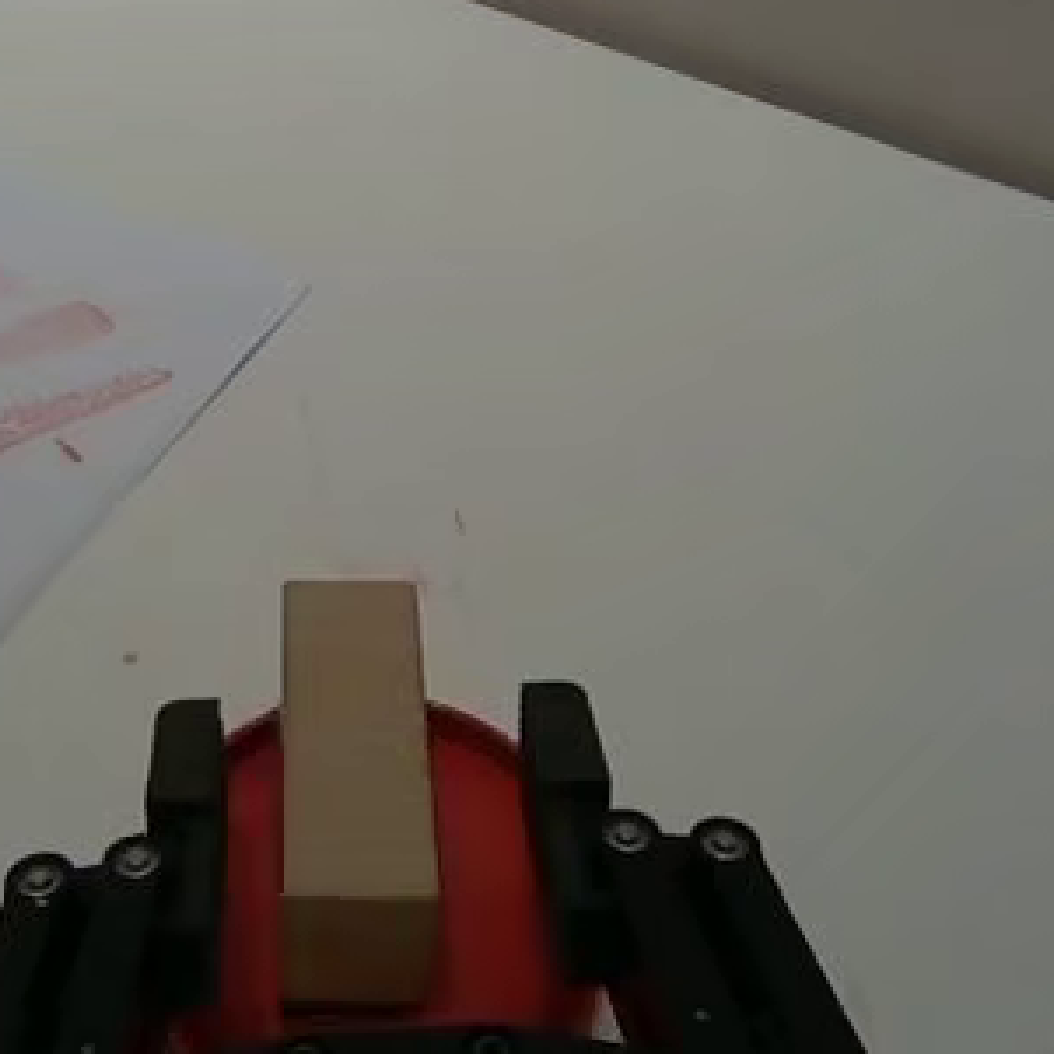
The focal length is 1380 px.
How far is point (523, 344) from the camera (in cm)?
29.5
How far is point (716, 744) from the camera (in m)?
0.233
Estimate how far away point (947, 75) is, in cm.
34.4
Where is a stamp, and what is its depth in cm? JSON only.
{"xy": [355, 779], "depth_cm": 15.5}
